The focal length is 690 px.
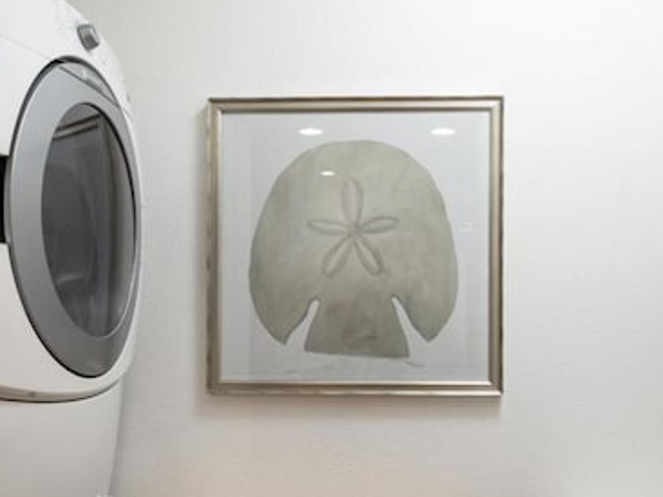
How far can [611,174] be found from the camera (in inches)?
66.1

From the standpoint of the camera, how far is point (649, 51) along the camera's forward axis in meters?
1.69

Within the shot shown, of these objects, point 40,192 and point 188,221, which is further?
point 188,221

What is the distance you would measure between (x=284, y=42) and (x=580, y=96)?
2.40 feet

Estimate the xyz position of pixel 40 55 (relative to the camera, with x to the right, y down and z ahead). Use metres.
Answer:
(-0.46, -0.30, 1.13)

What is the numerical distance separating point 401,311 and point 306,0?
31.3 inches

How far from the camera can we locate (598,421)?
5.40 feet

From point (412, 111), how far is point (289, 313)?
1.90 ft

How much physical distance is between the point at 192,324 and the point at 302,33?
2.50 feet

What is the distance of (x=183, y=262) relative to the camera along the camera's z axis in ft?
5.69

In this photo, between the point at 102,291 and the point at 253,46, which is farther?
the point at 253,46

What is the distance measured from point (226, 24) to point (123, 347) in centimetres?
85

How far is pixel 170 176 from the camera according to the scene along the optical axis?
5.74 ft

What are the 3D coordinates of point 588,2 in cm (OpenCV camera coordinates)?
(62, -59, 170)

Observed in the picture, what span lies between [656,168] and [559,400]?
0.61 meters

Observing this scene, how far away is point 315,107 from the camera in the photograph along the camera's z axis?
5.66 ft

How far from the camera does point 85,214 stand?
1.26 m

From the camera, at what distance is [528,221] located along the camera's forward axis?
5.54 feet

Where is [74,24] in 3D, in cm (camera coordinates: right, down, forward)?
(-45, -39, 128)

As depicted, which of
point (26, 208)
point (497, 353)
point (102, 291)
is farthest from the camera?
point (497, 353)

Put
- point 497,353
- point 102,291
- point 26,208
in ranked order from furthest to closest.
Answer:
point 497,353 → point 102,291 → point 26,208

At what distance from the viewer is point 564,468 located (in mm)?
1640

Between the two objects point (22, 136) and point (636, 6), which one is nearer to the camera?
point (22, 136)
